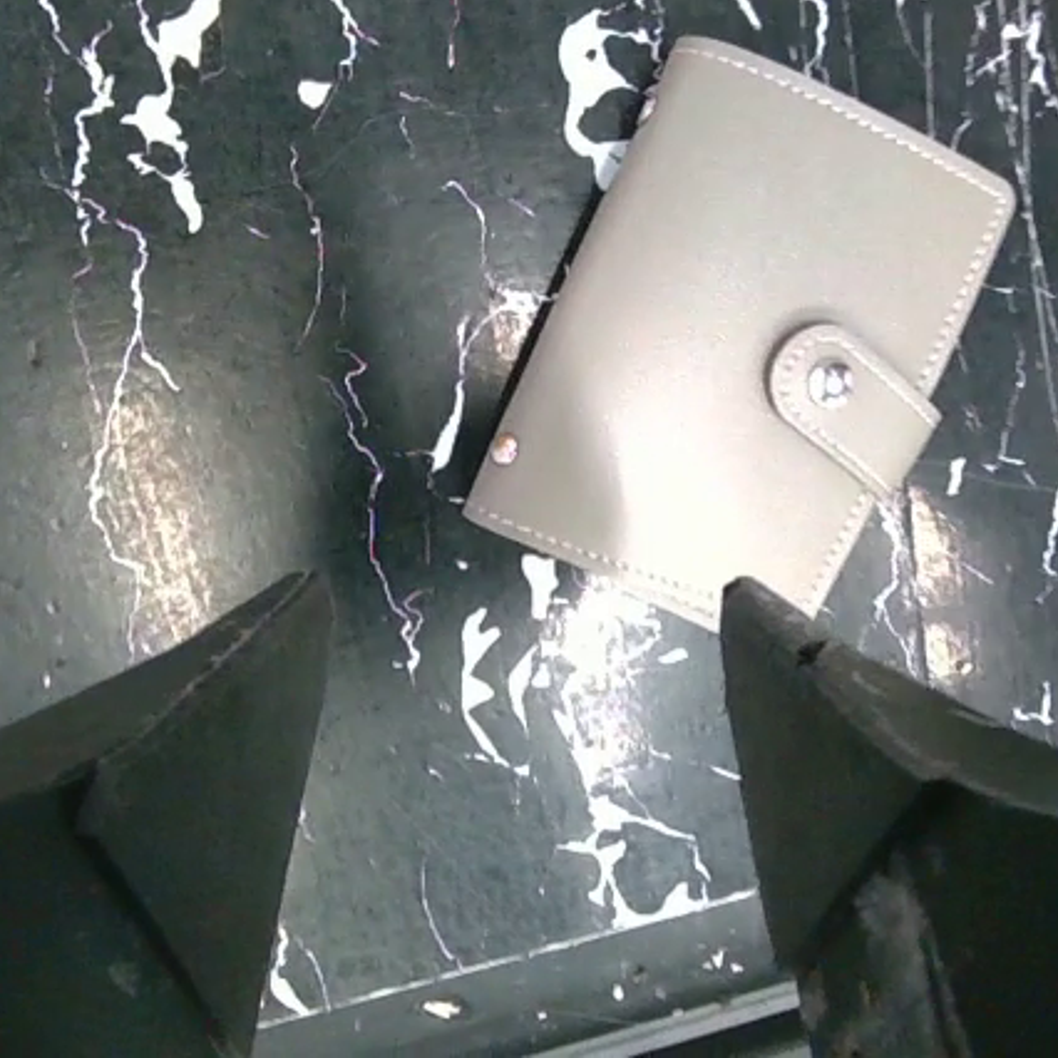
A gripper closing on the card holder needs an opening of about 0.082 m.
